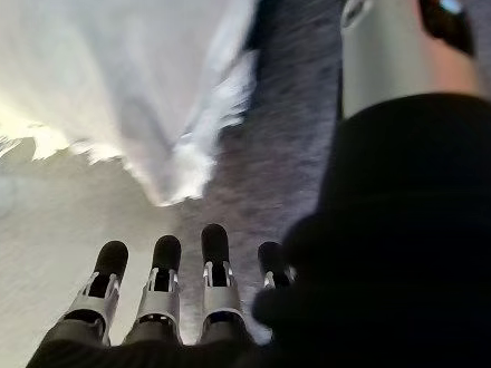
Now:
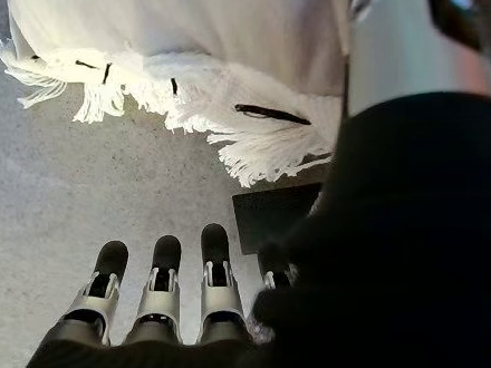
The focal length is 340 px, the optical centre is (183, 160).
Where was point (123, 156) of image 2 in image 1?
[76, 174]
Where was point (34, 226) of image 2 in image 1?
[27, 239]
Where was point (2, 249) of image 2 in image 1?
[9, 260]
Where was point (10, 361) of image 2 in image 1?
[38, 335]
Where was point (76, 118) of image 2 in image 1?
[34, 158]
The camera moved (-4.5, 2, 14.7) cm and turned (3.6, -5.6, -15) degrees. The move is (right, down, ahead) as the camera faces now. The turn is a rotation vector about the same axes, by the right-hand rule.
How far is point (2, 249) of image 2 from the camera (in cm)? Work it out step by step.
Same point in image 1: (9, 260)
Lens distortion: small
With the camera's turn undone = (9, 260) rotated by (-3.6, 5.6, 15) degrees = (25, 235)
Parallax in x = 25 − 2 = 23 px
Pixels from centre = 25 − 183 = -158 px
Depth = (focal length × move right − pixels from centre × move ahead) ÷ parallax = (340 × (-4.5) − (-158) × 14.7) ÷ 23 = (-1530 − (-2322.6)) ÷ 23 = 792.6 ÷ 23 = 34.5 cm
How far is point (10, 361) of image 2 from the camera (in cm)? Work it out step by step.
Same point in image 1: (38, 335)
Lens distortion: small
With the camera's turn undone = (38, 335) rotated by (-3.6, 5.6, 15) degrees = (30, 315)
Parallax in y = 315 − 361 = -46 px
Pixels from centre = 315 − 160 = 155 px
Depth = (focal length × move down − pixels from centre × move ahead) ÷ parallax = (340 × 2 − 155 × 14.7) ÷ (-46) = (680 − 2278.5) ÷ (-46) = -1598.5 ÷ (-46) = 34.8 cm
